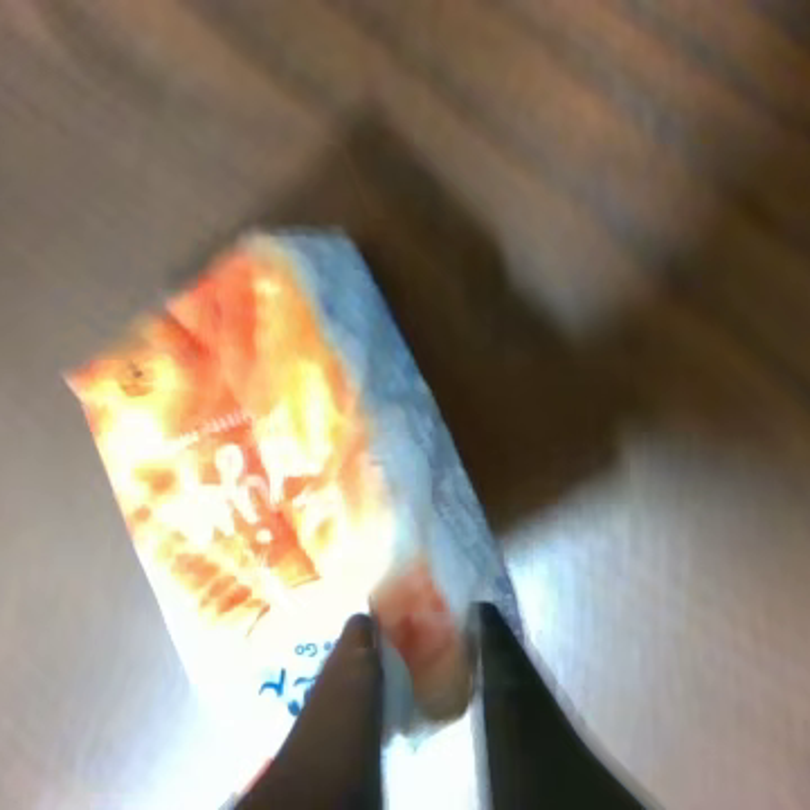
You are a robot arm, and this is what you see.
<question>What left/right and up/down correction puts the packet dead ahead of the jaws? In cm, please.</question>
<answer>left: 1.6 cm and up: 1.8 cm</answer>
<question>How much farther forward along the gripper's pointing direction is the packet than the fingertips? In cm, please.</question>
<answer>1.8 cm</answer>
